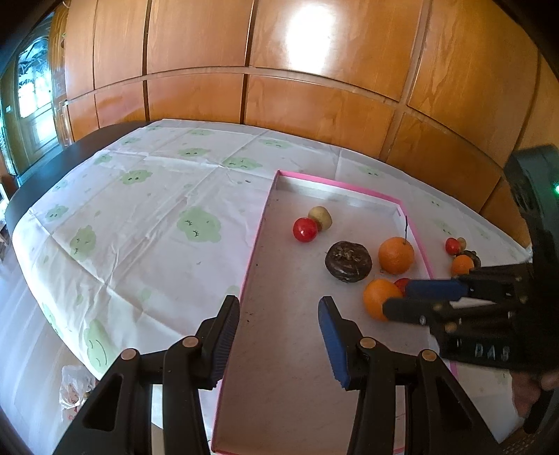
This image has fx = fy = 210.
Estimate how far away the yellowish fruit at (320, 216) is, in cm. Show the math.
Real size ≈ 2.8 cm
Endpoints: (313, 208), (329, 227)
Size in pixels = sqrt((329 - 313)^2 + (227 - 208)^2) = 25 px
Depth = focal length * real size / size in pixels = 210 * 2.8 / 25 = 23.5 cm
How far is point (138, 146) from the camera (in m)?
0.377
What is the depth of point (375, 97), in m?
0.374
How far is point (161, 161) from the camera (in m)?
0.328
